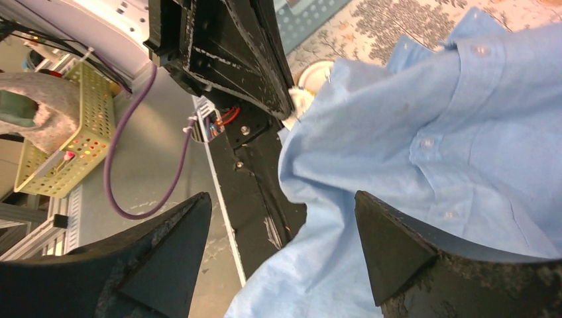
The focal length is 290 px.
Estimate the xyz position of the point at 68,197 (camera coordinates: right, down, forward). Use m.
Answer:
(-0.485, 0.080, 0.638)

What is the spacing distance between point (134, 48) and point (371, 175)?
639 millimetres

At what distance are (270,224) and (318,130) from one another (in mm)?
190

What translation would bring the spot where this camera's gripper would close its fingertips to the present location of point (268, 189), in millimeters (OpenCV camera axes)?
(-20, 19, 239)

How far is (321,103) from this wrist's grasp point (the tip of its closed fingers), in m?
0.078

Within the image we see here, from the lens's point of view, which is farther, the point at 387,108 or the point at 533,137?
the point at 533,137

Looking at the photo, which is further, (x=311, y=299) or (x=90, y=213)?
(x=90, y=213)

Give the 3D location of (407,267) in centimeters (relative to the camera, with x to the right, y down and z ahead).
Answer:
(3.7, 3.2, 8.6)

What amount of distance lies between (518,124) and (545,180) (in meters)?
0.050

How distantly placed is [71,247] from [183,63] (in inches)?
21.75

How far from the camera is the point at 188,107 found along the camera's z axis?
1.809 feet

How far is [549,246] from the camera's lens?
0.207 meters

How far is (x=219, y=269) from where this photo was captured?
37.5cm

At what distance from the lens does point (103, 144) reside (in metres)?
0.593

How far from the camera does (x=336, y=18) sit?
453 mm

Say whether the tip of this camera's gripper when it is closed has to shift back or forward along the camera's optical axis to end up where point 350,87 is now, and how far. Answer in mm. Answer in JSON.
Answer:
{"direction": "forward", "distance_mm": 50}

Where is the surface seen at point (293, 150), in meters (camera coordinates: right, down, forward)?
(0.007, -0.010, 0.222)

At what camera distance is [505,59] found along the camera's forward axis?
8.06 inches

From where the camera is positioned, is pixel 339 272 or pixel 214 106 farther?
pixel 214 106

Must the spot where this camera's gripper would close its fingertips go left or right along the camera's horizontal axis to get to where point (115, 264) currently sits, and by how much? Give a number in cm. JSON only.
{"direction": "left", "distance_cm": 3.9}

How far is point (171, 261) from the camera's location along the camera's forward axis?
0.098 meters

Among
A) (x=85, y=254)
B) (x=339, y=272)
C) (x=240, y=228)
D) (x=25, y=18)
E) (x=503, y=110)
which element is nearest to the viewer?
(x=85, y=254)

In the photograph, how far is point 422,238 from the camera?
0.083 m

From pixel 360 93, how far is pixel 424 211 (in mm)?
125

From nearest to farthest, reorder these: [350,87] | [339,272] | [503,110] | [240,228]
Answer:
[350,87] → [503,110] → [339,272] → [240,228]

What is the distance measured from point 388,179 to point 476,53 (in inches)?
4.50

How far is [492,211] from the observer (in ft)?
0.738
